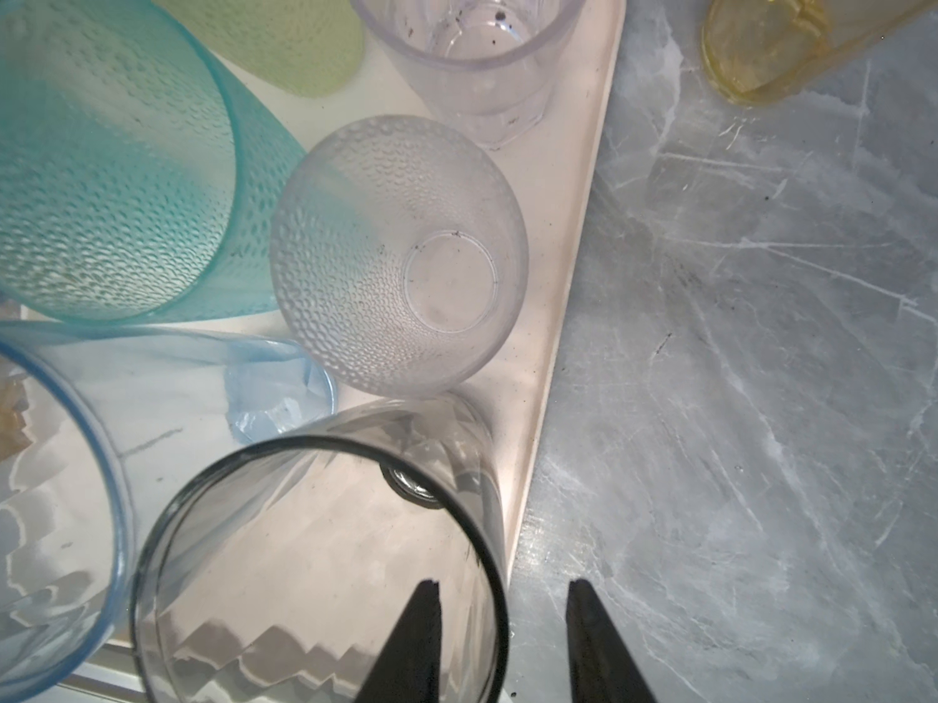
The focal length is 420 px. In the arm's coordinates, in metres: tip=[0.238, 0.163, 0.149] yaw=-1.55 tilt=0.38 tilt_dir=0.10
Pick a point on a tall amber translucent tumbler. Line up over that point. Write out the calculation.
Tall amber translucent tumbler: pixel (768, 42)
Going straight down, the gripper lands at: (505, 602)
Gap right in the image ≈ 0.128 m
Gap up in the image ≈ 0.188 m
Image right, in the arm's axes = (cos(yaw), sin(yaw)) = (cos(-1.55), sin(-1.55)) = (0.021, -1.000)
Image up, in the arm's axes = (-sin(yaw), cos(yaw)) = (1.000, 0.021)
Move = gap right * image right + gap up * image up = 0.128 * (0.021, -1.000) + 0.188 * (1.000, 0.021) = (0.191, -0.124) m
Target = tip + move = (0.238, 0.163) + (0.191, -0.124) = (0.429, 0.039) m
Length of the move = sqrt(0.191^2 + (-0.124)^2) = 0.228 m
Lined up before the move (within 0.02 m)? 0.228 >= 0.02, so no
